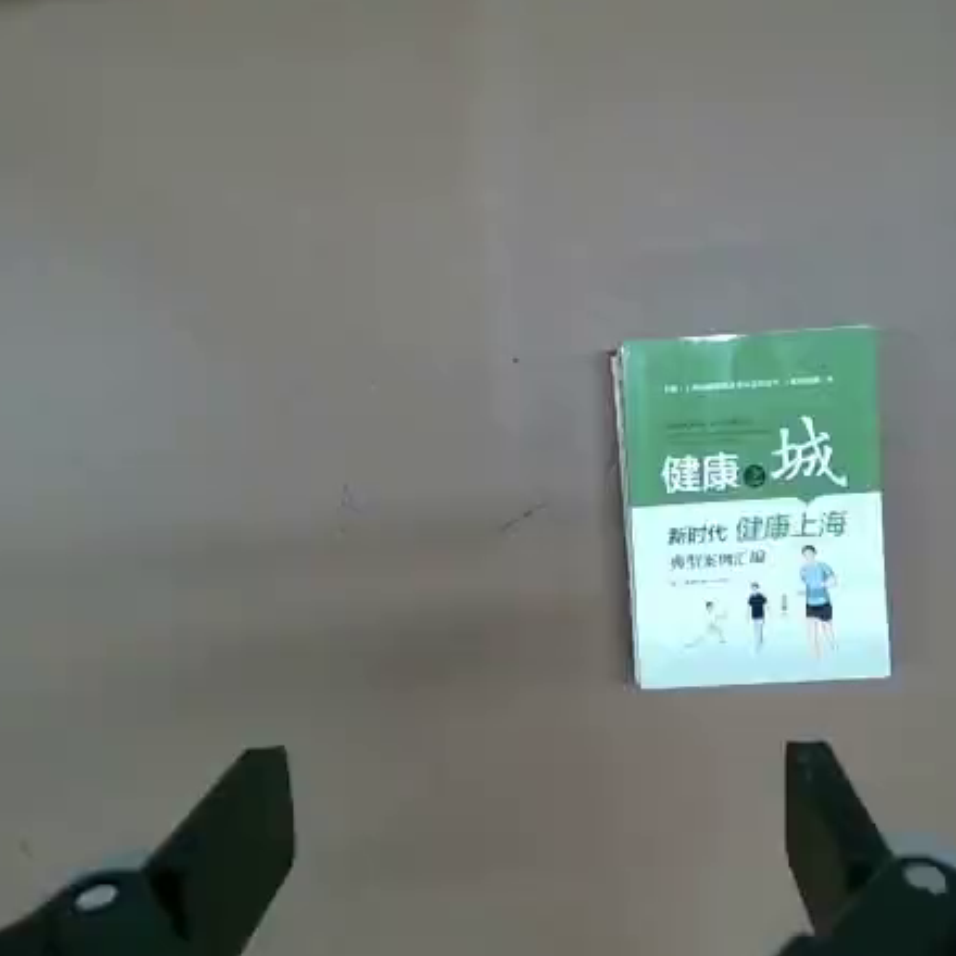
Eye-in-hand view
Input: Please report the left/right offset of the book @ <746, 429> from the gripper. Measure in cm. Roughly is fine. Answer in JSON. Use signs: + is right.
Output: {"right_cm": 11}
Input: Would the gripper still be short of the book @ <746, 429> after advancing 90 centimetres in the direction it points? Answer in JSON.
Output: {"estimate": false}
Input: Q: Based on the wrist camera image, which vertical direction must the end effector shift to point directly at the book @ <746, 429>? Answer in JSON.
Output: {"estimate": "up"}
